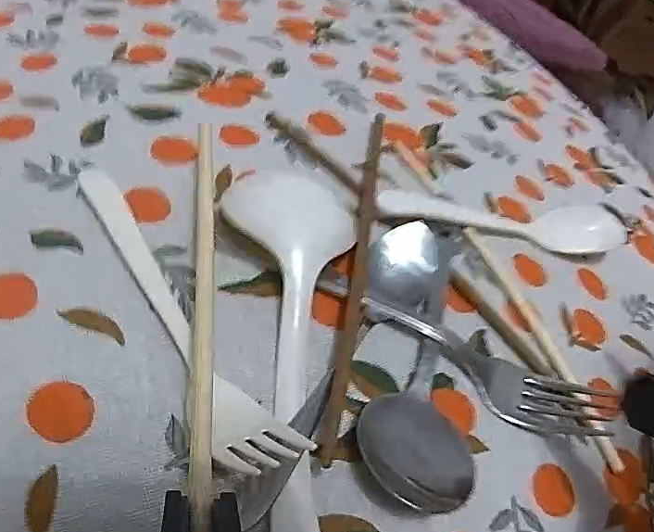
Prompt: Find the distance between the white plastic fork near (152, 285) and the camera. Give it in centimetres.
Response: 19.0 centimetres

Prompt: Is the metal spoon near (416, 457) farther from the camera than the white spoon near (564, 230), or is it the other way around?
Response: the white spoon

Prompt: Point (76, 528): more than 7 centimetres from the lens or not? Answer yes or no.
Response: yes

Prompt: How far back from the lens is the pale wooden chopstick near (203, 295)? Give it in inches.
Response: 7.3 inches

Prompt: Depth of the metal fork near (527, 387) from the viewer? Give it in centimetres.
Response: 21.7 centimetres

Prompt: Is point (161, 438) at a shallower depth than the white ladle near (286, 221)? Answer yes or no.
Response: yes

